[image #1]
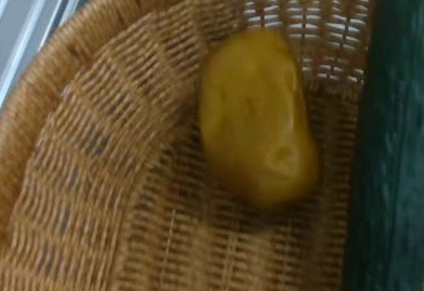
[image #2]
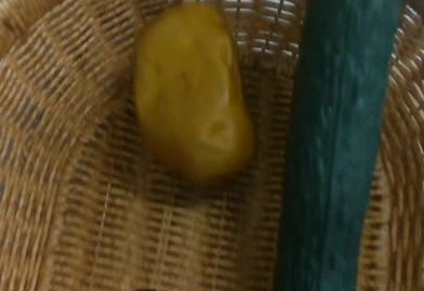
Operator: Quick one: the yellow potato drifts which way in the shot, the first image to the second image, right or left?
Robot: Left
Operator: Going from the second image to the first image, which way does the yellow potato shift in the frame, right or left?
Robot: Right
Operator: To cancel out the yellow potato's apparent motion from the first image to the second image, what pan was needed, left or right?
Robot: Left
